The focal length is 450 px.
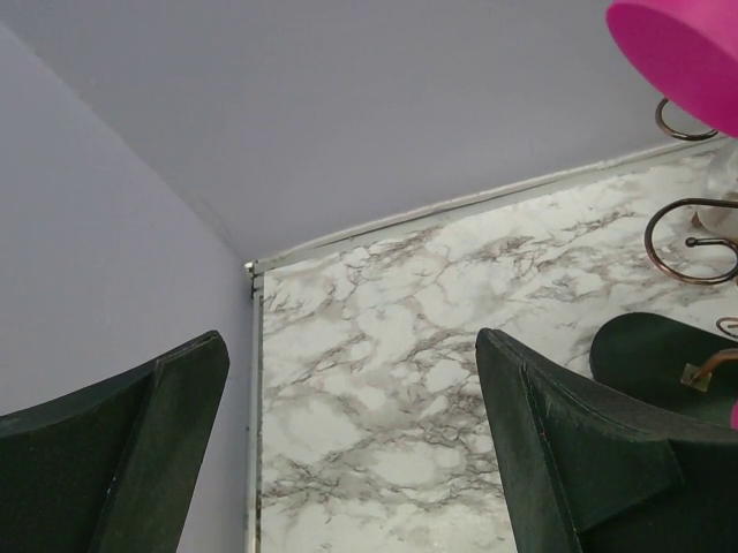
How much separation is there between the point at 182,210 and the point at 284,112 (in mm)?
219

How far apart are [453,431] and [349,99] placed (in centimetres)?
43.8

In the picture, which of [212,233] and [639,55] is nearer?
[639,55]

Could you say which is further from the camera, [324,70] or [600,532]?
[324,70]

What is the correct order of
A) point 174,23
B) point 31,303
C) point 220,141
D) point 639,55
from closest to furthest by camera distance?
point 639,55
point 31,303
point 174,23
point 220,141

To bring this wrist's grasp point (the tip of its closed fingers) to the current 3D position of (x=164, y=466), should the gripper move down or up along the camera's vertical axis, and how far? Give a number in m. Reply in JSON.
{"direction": "down", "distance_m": 0.024}

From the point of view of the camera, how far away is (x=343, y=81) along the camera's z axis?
55.4 cm

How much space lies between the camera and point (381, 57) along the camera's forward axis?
0.534 meters

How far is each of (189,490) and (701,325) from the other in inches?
24.06

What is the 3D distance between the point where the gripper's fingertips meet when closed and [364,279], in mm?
564

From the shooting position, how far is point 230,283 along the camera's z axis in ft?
2.451

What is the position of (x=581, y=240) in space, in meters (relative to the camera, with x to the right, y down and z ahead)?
(0.297, -0.061, 0.642)

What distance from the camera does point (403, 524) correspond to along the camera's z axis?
0.518m

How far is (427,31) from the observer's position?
515mm

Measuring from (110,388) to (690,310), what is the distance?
63.9 centimetres

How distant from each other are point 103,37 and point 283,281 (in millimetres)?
406

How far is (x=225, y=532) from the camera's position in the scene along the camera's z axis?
0.550m

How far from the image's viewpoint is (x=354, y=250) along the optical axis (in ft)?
2.454

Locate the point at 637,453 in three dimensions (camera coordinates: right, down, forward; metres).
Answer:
(0.036, 0.023, 0.061)

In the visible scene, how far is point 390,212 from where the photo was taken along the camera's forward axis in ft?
2.491

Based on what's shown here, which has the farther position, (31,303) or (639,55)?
(31,303)

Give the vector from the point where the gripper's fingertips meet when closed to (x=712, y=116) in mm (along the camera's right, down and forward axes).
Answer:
(144, -86, 32)

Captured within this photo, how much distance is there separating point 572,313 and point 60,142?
0.633m

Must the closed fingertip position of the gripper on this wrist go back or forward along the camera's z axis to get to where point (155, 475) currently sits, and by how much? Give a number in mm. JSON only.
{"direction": "back", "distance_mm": 51}

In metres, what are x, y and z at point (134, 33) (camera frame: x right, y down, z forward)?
(-0.255, -0.266, 0.478)

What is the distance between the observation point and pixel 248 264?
0.814m

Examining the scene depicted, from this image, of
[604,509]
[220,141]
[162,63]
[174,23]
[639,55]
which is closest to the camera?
[604,509]
